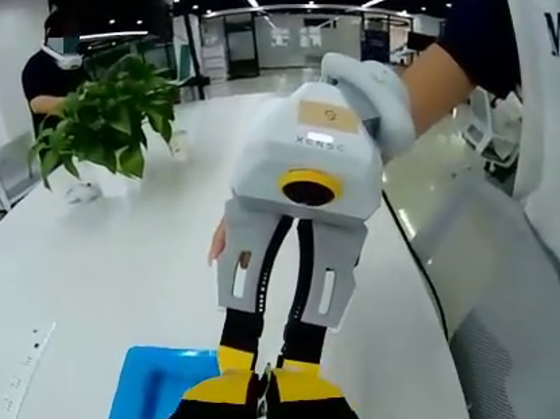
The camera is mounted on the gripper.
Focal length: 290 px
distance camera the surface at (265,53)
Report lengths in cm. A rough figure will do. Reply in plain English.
The z-distance from the camera to the surface at (265,53) is 601 cm.

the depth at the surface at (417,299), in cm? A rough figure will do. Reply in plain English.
The surface at (417,299) lies at roughly 35 cm from the camera.

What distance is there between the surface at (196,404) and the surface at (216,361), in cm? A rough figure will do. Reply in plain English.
A string stretched from the surface at (196,404) to the surface at (216,361) would measure 21 cm.

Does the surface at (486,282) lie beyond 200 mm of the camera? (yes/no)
Yes

